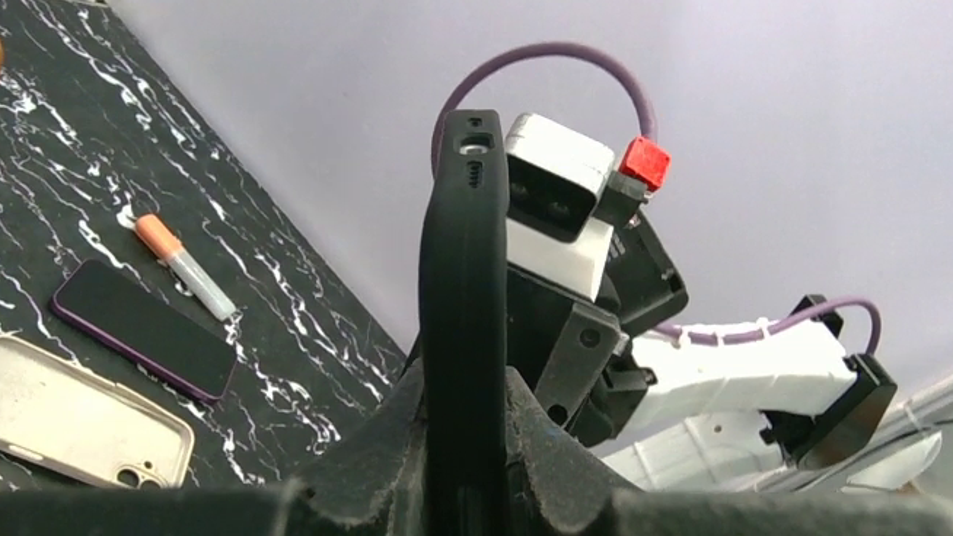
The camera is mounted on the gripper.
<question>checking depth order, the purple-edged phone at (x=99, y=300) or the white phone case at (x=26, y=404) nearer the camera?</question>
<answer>the white phone case</answer>
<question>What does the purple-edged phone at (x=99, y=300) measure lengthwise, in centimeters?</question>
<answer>14.4 centimeters</answer>
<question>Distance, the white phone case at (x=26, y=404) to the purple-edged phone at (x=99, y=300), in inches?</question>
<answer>4.3 inches</answer>
